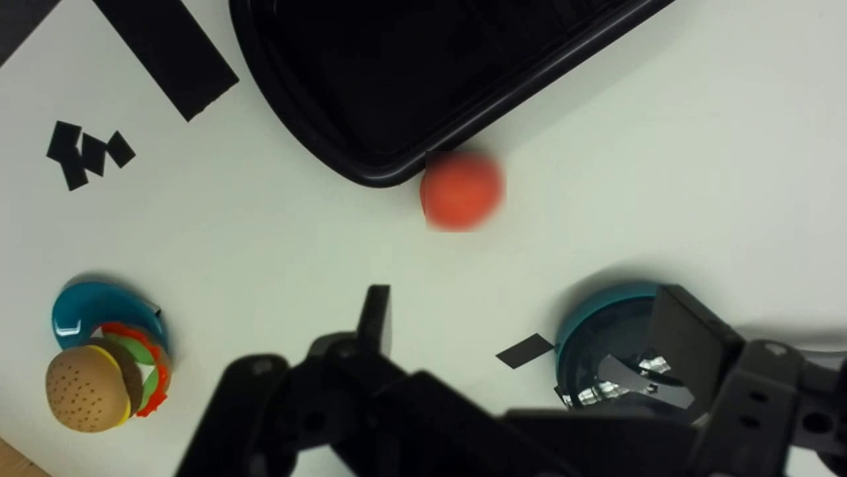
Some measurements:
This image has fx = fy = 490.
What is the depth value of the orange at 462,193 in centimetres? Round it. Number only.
28
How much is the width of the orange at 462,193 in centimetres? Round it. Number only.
5
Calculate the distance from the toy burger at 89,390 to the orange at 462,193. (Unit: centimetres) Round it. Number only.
30
